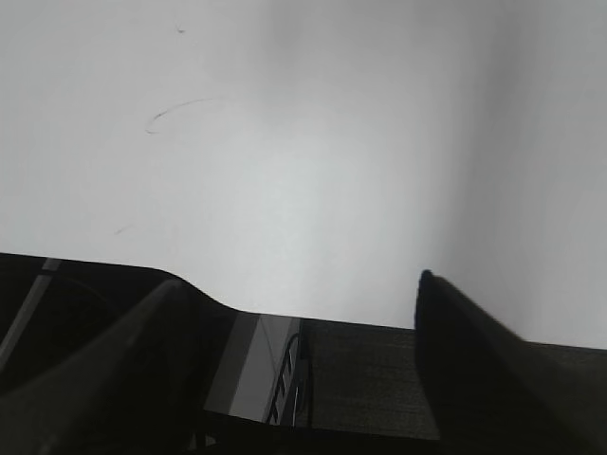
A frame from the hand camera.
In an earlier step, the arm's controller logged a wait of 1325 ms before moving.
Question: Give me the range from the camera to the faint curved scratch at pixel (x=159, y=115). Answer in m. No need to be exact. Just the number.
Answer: 0.26

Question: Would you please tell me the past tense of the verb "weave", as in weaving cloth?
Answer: Wove

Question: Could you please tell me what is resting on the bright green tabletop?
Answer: The surface is pale grey or white, not green.

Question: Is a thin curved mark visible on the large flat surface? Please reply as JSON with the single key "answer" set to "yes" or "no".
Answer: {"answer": "yes"}

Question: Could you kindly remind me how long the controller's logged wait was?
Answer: 1325 ms

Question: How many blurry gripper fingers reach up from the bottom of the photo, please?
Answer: There are two blurry gripper fingers.

